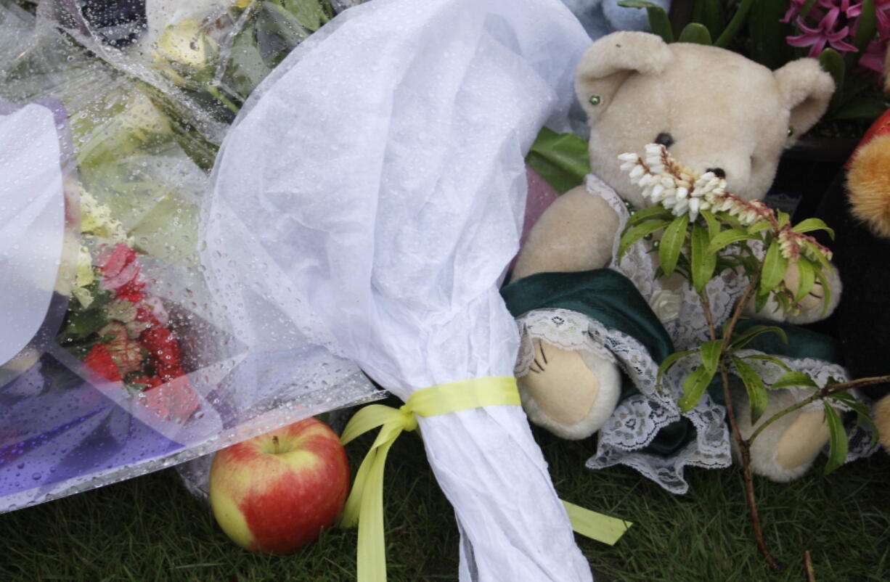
depth of the white teddy bear	76.7 centimeters
camera depth of the sprig of white bell flowers at <710, 199>	66.2 centimeters
the green velvet dress range from camera	75.1 centimeters
depth at the apple at <279, 486>	69.2 centimeters
lens-to-spot at <567, 281> distance	77.7 centimeters
camera range to the bouquet of flowers at <120, 316>	70.9 centimeters
